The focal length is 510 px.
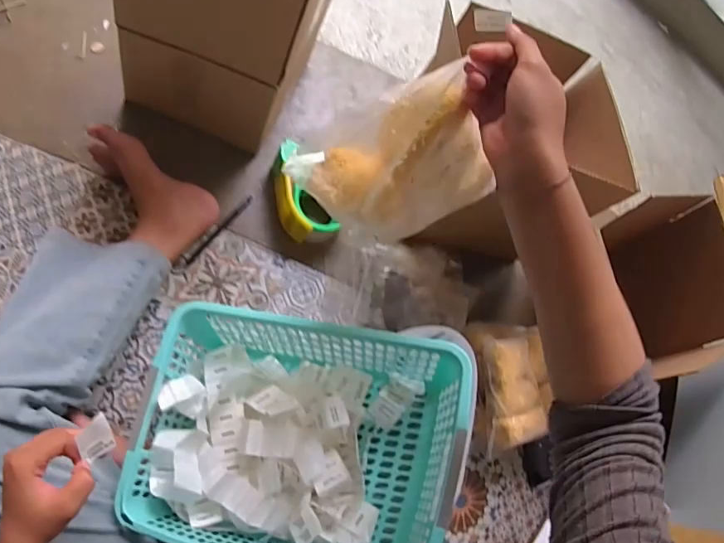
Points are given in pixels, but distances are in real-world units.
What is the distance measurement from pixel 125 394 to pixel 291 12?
49.1 cm

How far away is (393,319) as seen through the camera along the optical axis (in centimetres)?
72.1

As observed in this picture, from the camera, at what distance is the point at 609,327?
31.8 cm

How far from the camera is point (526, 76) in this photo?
0.311m

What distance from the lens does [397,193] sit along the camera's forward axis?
1.284ft

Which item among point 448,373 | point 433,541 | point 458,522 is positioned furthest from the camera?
point 458,522

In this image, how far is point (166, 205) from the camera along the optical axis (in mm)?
603

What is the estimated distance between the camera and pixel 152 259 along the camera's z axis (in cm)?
57.9

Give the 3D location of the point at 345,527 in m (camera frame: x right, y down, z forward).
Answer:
(-0.004, 0.264, 0.485)

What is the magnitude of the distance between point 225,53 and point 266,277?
0.305 m

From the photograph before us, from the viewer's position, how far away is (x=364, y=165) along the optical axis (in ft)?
1.204

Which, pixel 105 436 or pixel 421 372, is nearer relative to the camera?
pixel 105 436

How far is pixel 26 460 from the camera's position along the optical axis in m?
0.285

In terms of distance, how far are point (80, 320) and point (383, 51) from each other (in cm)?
77.4

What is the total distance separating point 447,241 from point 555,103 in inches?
17.93

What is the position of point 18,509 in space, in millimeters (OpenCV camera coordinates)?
(-236, 176, 276)

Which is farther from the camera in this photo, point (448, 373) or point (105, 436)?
point (448, 373)

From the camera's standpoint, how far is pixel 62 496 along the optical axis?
0.288 meters

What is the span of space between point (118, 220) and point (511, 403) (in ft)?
1.962

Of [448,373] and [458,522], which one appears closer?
[448,373]

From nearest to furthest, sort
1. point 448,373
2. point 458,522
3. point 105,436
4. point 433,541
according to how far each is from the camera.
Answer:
point 105,436 < point 433,541 < point 448,373 < point 458,522

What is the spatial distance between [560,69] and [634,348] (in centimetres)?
50.6

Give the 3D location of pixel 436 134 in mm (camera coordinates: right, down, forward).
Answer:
(59, -100, 367)
